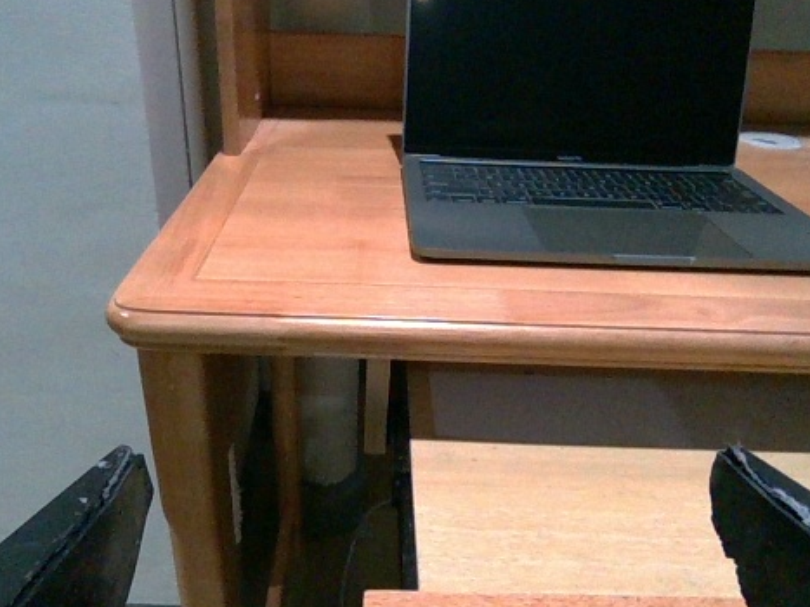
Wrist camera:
the desk leg at (191, 391) lateral displacement	Left: 11.4 centimetres.
tool tip to the desk leg at (191, 391) along axis	26.0 centimetres.
